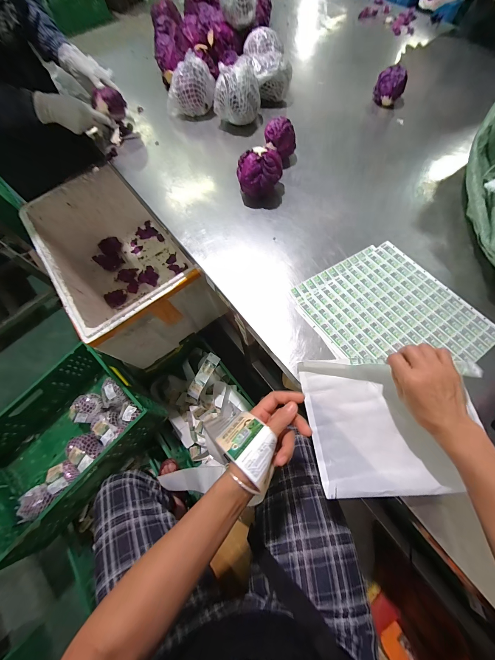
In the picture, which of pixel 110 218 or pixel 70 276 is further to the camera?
pixel 110 218

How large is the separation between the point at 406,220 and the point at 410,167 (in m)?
0.184

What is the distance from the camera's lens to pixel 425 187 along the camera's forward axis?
61.6 cm

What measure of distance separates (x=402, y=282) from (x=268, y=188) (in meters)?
0.366

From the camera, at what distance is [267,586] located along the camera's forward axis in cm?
40.8

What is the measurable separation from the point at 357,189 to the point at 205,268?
17.36 inches

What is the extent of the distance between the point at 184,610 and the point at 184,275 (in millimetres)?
702

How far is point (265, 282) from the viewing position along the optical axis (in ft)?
1.800

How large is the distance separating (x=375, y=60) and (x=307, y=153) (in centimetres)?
59.8

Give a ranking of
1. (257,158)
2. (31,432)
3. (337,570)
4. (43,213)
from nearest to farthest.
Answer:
(337,570)
(257,158)
(43,213)
(31,432)

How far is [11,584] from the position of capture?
39.87 inches

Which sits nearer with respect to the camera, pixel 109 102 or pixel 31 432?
pixel 109 102

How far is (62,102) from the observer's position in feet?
2.071

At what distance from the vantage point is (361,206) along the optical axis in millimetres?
602

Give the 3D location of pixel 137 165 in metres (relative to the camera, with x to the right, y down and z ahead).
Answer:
(-0.324, -0.483, 0.719)

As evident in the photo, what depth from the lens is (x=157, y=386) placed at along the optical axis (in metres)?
1.210

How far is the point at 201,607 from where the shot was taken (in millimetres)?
414

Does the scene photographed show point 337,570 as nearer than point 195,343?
Yes

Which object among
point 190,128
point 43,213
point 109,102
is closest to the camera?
point 109,102

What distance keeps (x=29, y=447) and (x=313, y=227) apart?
1.359 metres

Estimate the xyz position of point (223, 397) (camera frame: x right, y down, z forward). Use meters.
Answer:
(-0.116, 0.327, 1.189)

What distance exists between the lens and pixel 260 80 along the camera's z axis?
709 millimetres

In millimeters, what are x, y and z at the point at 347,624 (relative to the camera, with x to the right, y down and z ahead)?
(148, 437, 363)
